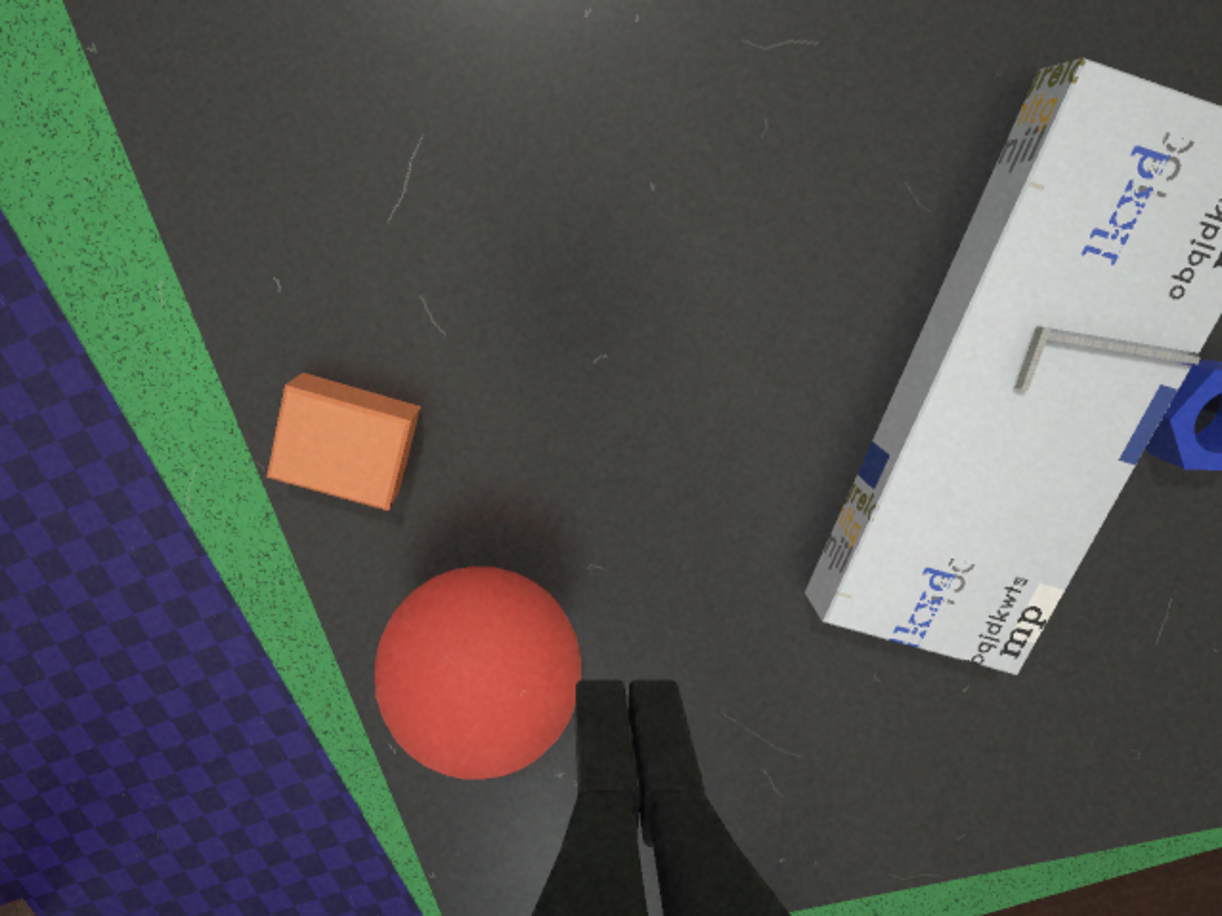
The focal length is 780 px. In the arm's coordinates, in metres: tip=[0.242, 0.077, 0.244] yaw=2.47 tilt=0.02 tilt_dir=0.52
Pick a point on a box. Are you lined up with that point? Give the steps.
Box: at (1047, 461)
Where the gripper would land: (586, 406)
Offset right in the image: about 0.143 m
Offset up in the image: about -0.011 m
Image right, in the arm's axes = (cos(yaw), sin(yaw)) = (cos(2.47), sin(2.47)) = (-0.783, 0.622)
Image up, in the arm's axes = (-sin(yaw), cos(yaw)) = (-0.622, -0.783)
Move = offset right * image right + offset up * image up = 0.143 * (-0.783, 0.622) + (-0.011) * (-0.622, -0.783) = (-0.105, 0.098) m
Goal = tip + move = (0.242, 0.077) + (-0.105, 0.098) = (0.137, 0.175) m
Length of the move = sqrt((-0.105)^2 + 0.098^2) = 0.144 m
Lined up (within 0.02 m)? 0.144 >= 0.02, so no
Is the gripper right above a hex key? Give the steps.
Hex key: at (1096, 345)
Where the gripper would land: (586, 406)
Offset right in the image: about 0.148 m
Offset up in the image: about 0.027 m
Image right, in the arm's axes = (cos(yaw), sin(yaw)) = (cos(2.47), sin(2.47)) = (-0.783, 0.622)
Image up, in the arm's axes = (-sin(yaw), cos(yaw)) = (-0.622, -0.783)
Move = offset right * image right + offset up * image up = 0.148 * (-0.783, 0.622) + 0.027 * (-0.622, -0.783) = (-0.133, 0.071) m
Goal = tip + move = (0.242, 0.077) + (-0.133, 0.071) = (0.109, 0.148) m
Length of the move = sqrt((-0.133)^2 + 0.071^2) = 0.151 m
Lined up (within 0.02 m)? 0.151 >= 0.02, so no
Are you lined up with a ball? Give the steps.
Ball: at (477, 672)
Where the gripper would land: (586, 406)
Offset right in the image: about -0.032 m
Offset up in the image: about -0.063 m
Image right, in the arm's axes = (cos(yaw), sin(yaw)) = (cos(2.47), sin(2.47)) = (-0.783, 0.622)
Image up, in the arm's axes = (-sin(yaw), cos(yaw)) = (-0.622, -0.783)
Move = offset right * image right + offset up * image up = -0.032 * (-0.783, 0.622) + (-0.063) * (-0.622, -0.783) = (0.064, 0.029) m
Goal = tip + move = (0.242, 0.077) + (0.064, 0.029) = (0.306, 0.106) m
Length of the move = sqrt(0.064^2 + 0.029^2) = 0.070 m
Lined up (within 0.02 m)? 0.070 >= 0.02, so no
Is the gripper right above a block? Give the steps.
Block: at (343, 440)
Where the gripper would land: (586, 406)
Offset right in the image: about -0.077 m
Offset up in the image: about -0.006 m
Image right, in the arm's axes = (cos(yaw), sin(yaw)) = (cos(2.47), sin(2.47)) = (-0.783, 0.622)
Image up, in the arm's axes = (-sin(yaw), cos(yaw)) = (-0.622, -0.783)
Move = offset right * image right + offset up * image up = -0.077 * (-0.783, 0.622) + (-0.006) * (-0.622, -0.783) = (0.064, -0.043) m
Goal = tip + move = (0.242, 0.077) + (0.064, -0.043) = (0.306, 0.034) m
Length of the move = sqrt(0.064^2 + (-0.043)^2) = 0.077 m
Lined up (within 0.02 m)? 0.077 >= 0.02, so no
